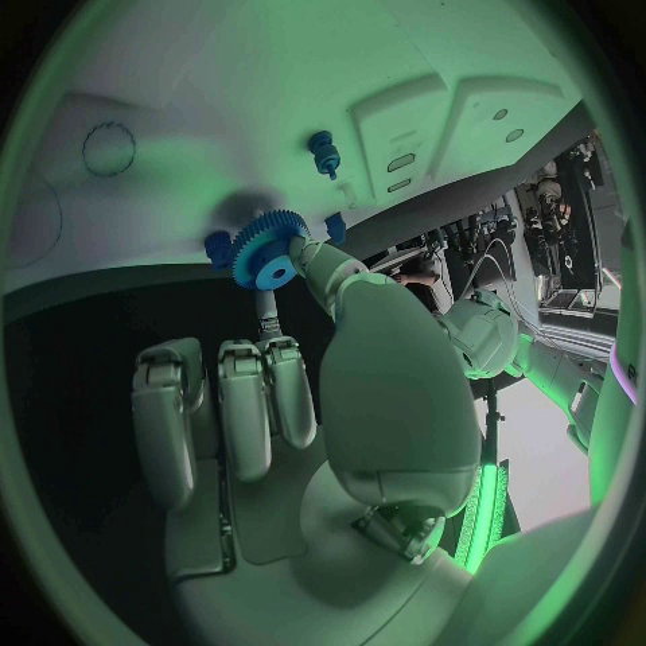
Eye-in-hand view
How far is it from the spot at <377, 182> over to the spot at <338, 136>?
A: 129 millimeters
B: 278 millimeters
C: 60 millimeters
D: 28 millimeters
C: 60 millimeters
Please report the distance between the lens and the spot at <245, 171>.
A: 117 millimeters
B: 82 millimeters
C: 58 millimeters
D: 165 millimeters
B: 82 millimeters
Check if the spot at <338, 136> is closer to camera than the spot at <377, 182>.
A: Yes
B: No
A: Yes
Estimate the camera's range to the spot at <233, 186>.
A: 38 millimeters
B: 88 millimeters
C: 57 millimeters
B: 88 millimeters
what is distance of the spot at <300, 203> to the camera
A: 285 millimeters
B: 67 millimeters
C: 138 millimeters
C: 138 millimeters
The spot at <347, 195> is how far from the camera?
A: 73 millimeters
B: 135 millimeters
B: 135 millimeters
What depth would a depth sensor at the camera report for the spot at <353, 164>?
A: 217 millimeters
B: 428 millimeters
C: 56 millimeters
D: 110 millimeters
D: 110 millimeters
